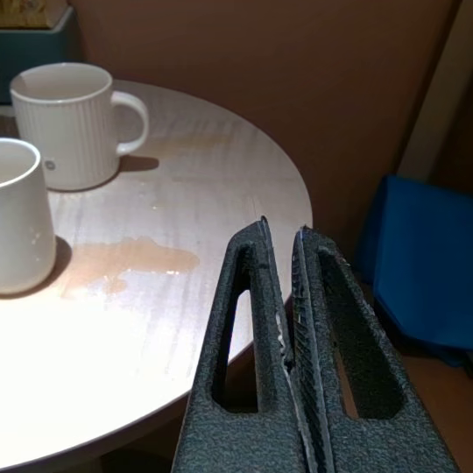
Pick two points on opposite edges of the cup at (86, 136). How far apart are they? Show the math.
Actual size ≈ 12.8 cm
Edge pixels: (68, 63), (99, 184)
Size in the image = √((99 - 68)² + (184 - 63)²) = 125 px
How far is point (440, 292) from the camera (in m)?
0.80
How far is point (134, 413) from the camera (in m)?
0.35
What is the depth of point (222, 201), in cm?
55.5
